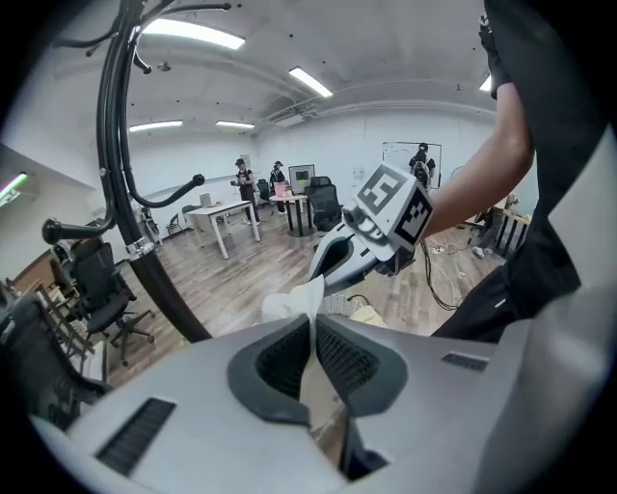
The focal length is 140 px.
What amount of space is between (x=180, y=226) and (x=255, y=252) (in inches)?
141.58

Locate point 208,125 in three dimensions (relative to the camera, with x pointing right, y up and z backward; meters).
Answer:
(-3.089, 3.701, -3.114)

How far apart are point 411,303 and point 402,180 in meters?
1.398

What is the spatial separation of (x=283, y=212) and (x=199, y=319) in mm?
3728

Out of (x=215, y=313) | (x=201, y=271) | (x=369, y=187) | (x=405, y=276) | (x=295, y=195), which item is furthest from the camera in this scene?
(x=295, y=195)

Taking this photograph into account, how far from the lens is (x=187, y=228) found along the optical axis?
3880 millimetres

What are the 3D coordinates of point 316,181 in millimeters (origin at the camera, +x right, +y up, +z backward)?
(101, 969, -2052)

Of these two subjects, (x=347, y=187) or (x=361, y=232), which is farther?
(x=347, y=187)

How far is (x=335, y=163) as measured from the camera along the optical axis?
3.855 metres

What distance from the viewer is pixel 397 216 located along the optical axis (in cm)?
12.1

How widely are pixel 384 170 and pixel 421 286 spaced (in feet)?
5.330

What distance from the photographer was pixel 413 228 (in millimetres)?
134

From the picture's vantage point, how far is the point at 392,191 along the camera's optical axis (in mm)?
130

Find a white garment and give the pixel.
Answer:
(287,308)

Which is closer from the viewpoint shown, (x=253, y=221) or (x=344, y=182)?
(x=253, y=221)

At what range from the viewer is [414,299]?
1130mm

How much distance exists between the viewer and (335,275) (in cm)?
18.2

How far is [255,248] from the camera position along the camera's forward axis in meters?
2.349
